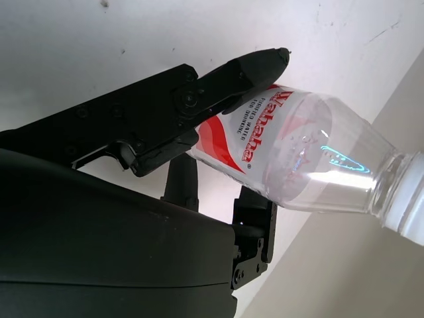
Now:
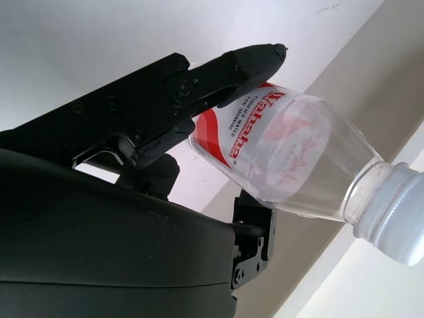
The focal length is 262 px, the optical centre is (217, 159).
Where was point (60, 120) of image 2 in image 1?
on the gripper
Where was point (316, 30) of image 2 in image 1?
[372, 60]
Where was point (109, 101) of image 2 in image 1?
on the gripper
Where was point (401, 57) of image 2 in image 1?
out of view
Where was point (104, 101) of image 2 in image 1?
on the gripper
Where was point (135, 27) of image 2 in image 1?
hidden
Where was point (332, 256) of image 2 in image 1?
out of view
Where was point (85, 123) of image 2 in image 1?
on the gripper
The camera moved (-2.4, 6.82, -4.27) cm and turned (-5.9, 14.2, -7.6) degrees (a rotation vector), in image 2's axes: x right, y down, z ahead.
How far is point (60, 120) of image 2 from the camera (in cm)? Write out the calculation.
Same point in image 1: it moves with the camera, so can't triangulate
Depth ≈ 6.9 cm
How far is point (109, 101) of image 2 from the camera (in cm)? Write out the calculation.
Same point in image 1: it moves with the camera, so can't triangulate
Depth ≈ 7.5 cm
